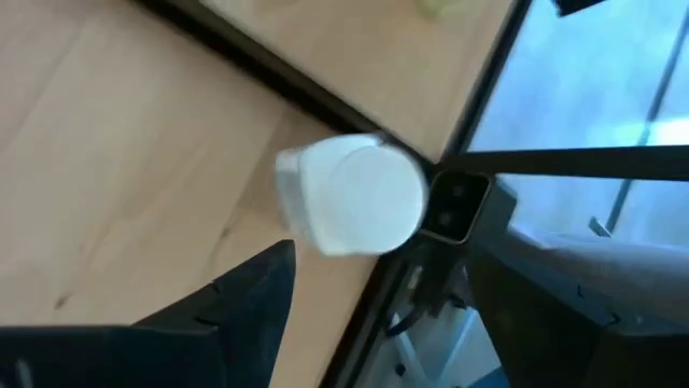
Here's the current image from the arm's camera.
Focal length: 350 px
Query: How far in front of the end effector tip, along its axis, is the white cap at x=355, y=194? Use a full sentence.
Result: To be level with the white cap at x=355, y=194, the gripper must still advance 0.028 meters.
